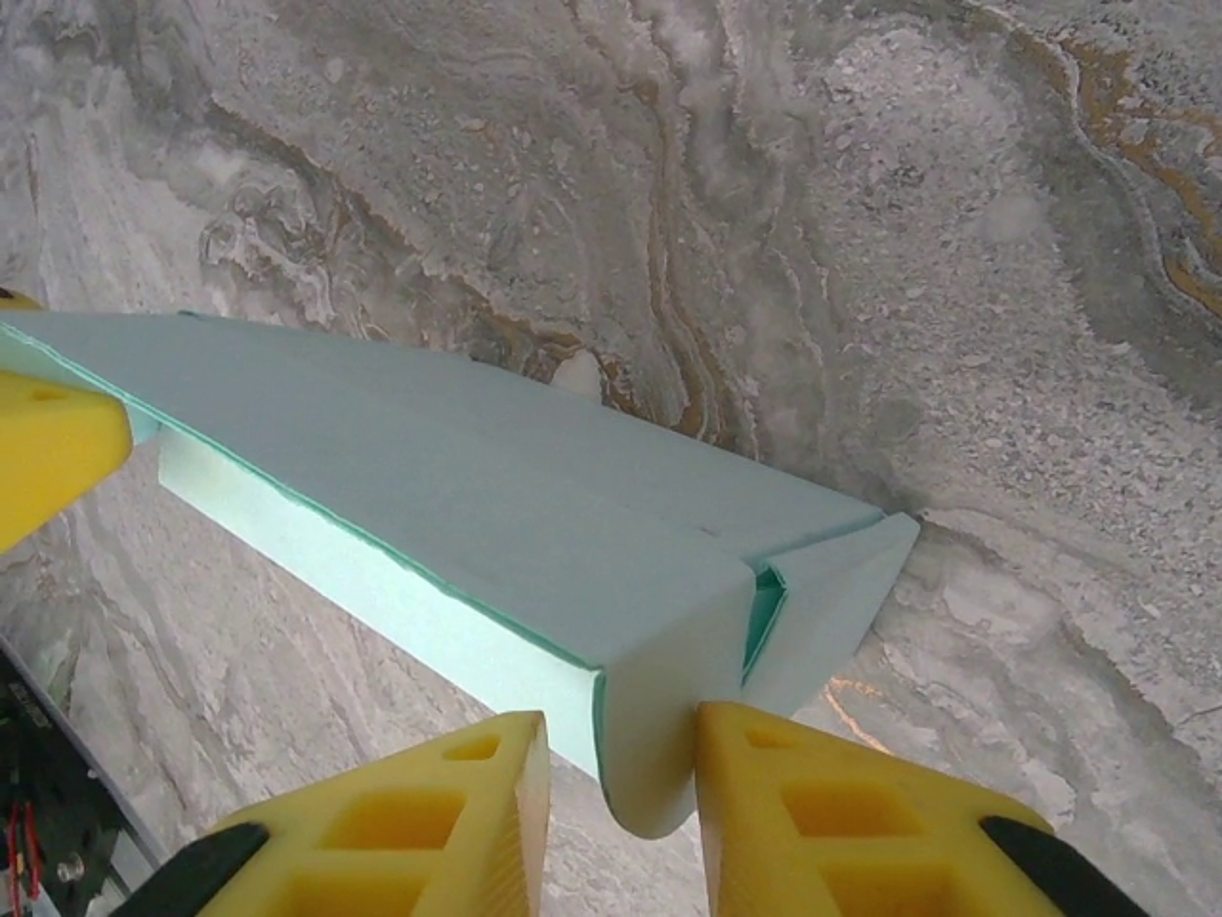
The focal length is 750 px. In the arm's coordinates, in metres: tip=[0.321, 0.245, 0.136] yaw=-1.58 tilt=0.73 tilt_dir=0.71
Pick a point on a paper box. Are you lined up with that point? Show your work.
Paper box: at (442, 497)
Spot straight below the gripper: (621, 741)
Gap right in the picture: about -0.030 m
Gap up in the picture: about 0.032 m
Picture right, in the arm's axes = (cos(yaw), sin(yaw)) = (cos(-1.58), sin(-1.58)) = (-0.009, -1.000)
Picture up, in the arm's axes = (-sin(yaw), cos(yaw)) = (1.000, -0.009)
Move = gap right * picture right + gap up * picture up = -0.030 * (-0.009, -1.000) + 0.032 * (1.000, -0.009) = (0.032, 0.030) m
New position = tip + move = (0.321, 0.245) + (0.032, 0.030) = (0.353, 0.275) m
Length of the move = sqrt(0.032^2 + 0.030^2) = 0.044 m
Lined up (within 0.02 m)? 0.044 >= 0.02, so no
